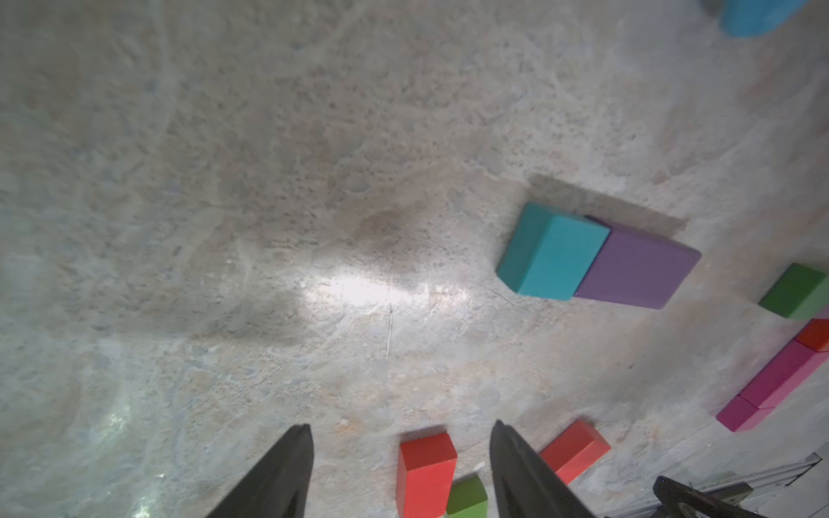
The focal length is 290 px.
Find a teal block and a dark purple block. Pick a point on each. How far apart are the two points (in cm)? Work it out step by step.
Teal block: at (557, 241), depth ≈ 10.1 cm
Dark purple block: at (643, 265), depth ≈ 11.9 cm
Offset across the image ≈ 4.6 cm
Depth offset = 11.9 − 10.1 = 1.8 cm
Total distance = √(offset across the image² + depth offset²) = √(4.6² + 1.8²) = 4.9 cm
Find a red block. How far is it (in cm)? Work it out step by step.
Pixel: (580, 446)
Opposite edges: (561, 434), (589, 467)
Size in the image = √((589 − 561)² + (467 − 434)²) = 43 px
Actual size ≈ 3.0 cm
Depth = focal length × actual size / size in the image = 290 × 3.0 / 43 = 20.2 cm
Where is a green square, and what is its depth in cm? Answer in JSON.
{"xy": [467, 495], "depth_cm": 19.0}
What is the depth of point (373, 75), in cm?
7.7
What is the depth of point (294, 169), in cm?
8.3
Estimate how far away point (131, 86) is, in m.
0.07
